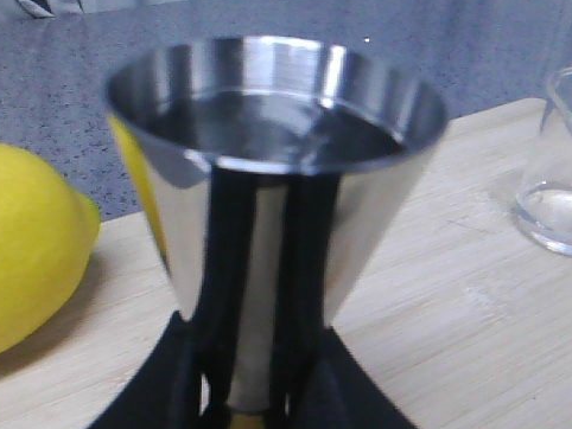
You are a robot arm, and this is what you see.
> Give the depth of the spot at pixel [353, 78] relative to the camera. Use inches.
3.8in
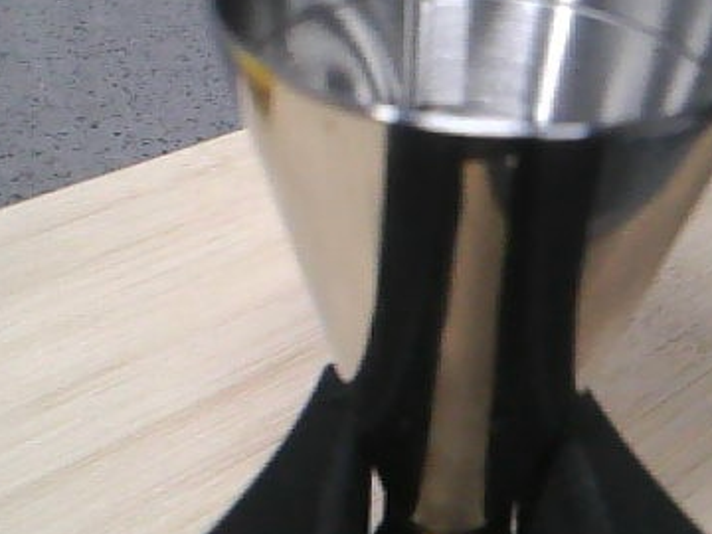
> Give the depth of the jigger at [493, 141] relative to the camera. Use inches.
2.4in
